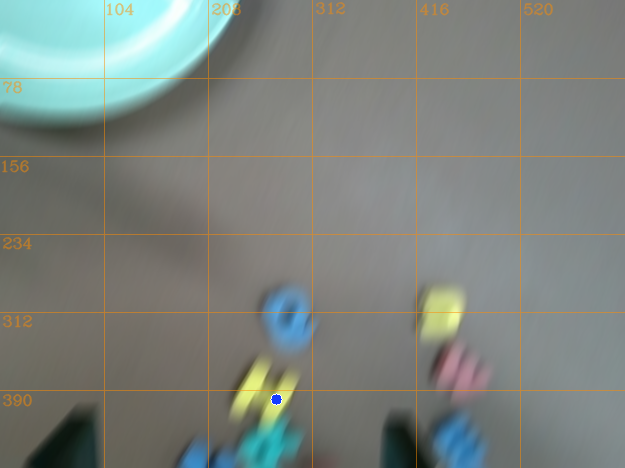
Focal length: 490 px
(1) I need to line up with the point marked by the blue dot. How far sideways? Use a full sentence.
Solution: Laterally, the point marked by the blue dot lies away from the gripper tips by 1.3 cm right.
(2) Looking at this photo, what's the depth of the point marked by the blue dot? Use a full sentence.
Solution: In camera coordinates, the point marked by the blue dot has a depth of 29.7 cm.
